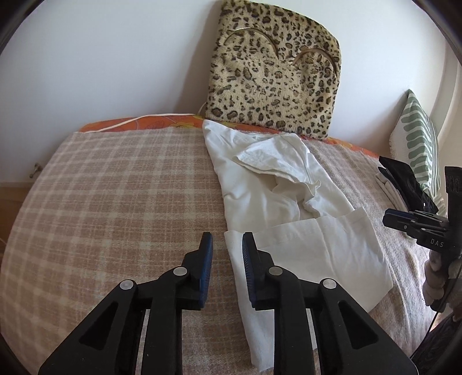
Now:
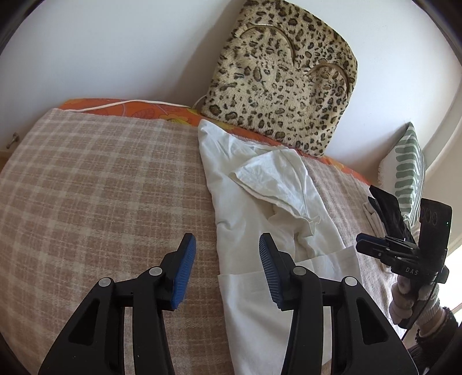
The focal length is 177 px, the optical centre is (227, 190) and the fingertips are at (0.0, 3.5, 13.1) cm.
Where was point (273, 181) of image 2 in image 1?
[273, 159]
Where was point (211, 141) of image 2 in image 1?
[215, 136]
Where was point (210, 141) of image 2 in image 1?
[213, 136]
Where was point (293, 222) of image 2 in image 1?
[294, 188]
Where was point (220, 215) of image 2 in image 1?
[226, 189]
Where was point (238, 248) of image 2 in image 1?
[244, 213]
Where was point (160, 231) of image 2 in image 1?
[175, 208]
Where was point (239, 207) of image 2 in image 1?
[243, 182]
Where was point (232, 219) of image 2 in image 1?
[237, 191]
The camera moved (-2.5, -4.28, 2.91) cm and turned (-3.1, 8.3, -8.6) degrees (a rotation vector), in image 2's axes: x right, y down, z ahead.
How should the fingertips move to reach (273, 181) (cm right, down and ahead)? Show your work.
In image 1: (273, 159)
Lens distortion: small
Corrected for the turn = (273, 159) rotated by (3.1, -8.3, 8.6) degrees = (252, 155)
Shift in y = 155 - 181 = -26 px
Pixels from centre = 155 - 190 = -35 px
Depth = (focal length × move down - pixels from centre × move ahead) / shift = (177 × (-4.28) - (-35) × 2.91) / (-26) = (-757.56 - (-101.85)) / (-26) = -655.71 / (-26) = 25.2 cm
Right of the camera = (x - centre x) × depth / focal length = (273 - 227) × 25.2 / 177 = 6.5 cm
Down from the camera = (y - centre y) × depth / focal length = (181 - 190) × 25.2 / 177 = -1.3 cm
From the fingertips = (right, down, depth) - fingertips = (6.5, -1.3, 25.2) - (0.0, 3.5, 13.1) = (6.5, -4.8, 12.1) cm
Between the fingers? no
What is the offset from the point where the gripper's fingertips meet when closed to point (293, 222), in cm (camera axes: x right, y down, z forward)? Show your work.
In image 1: (294, 188)
Lens distortion: small
Corrected for the turn = (294, 188) rotated by (3.1, -8.3, 8.6) degrees = (266, 186)
Shift in y = 186 - 222 = -36 px
Pixels from centre = 186 - 190 = -4 px
Depth = (focal length × move down - pixels from centre × move ahead) / shift = (177 × (-4.28) - (-4) × 2.91) / (-36) = (-757.56 - (-11.64)) / (-36) = -745.92 / (-36) = 20.7 cm
Right of the camera ≈ 8.1 cm
Down from the camera ≈ 3.9 cm
From the fingertips = (right, down, depth) - fingertips = (8.1, 3.9, 20.7) - (0.0, 3.5, 13.1) = (8.1, 0.4, 7.6) cm
Between the fingers? no
